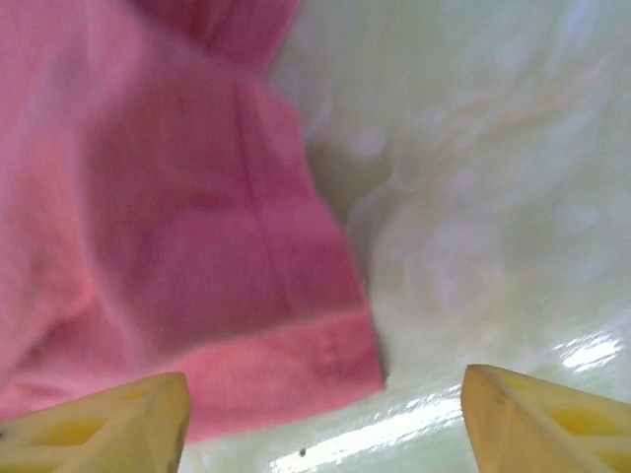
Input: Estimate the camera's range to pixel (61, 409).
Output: 7.3 cm.
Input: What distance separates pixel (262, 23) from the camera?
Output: 12.9 cm.
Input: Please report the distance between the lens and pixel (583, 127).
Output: 11.0 cm.
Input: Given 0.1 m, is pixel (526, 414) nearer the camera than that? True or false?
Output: True.
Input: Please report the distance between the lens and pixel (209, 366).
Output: 14.6 cm.
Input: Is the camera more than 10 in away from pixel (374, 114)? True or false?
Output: False.
